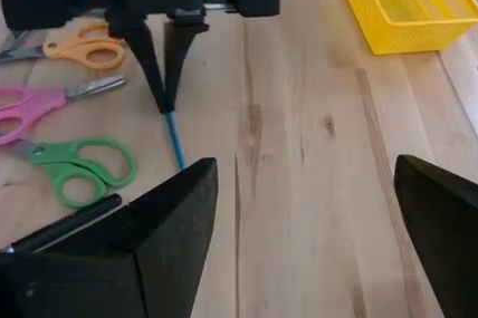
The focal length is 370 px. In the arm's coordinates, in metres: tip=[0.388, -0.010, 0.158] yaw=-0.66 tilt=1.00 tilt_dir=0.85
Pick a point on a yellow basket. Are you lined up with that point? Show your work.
Yellow basket: at (414, 6)
Spot straight below the gripper: (271, 289)
Offset right in the picture ≈ 0.166 m
Offset up in the picture ≈ 0.313 m
Picture right, in the arm's axes = (cos(yaw), sin(yaw)) = (cos(-0.66), sin(-0.66)) = (0.790, -0.613)
Picture up, in the arm's axes = (-sin(yaw), cos(yaw)) = (0.613, 0.790)
Move = offset right * picture right + offset up * picture up = 0.166 * (0.790, -0.613) + 0.313 * (0.613, 0.790) = (0.323, 0.146) m
New position = tip + move = (0.388, -0.010) + (0.323, 0.146) = (0.711, 0.136) m
Distance to move = sqrt(0.323^2 + 0.146^2) = 0.354 m
Lined up (within 0.02 m)? 0.354 >= 0.02, so no
